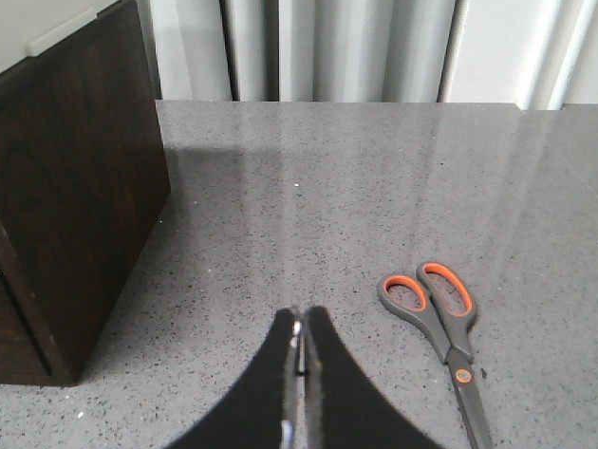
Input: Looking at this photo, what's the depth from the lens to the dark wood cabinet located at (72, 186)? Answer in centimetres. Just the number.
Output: 31.7
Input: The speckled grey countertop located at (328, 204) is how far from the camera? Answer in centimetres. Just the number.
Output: 51.8
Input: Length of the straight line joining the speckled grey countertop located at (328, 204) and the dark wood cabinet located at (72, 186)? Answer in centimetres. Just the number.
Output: 27.4
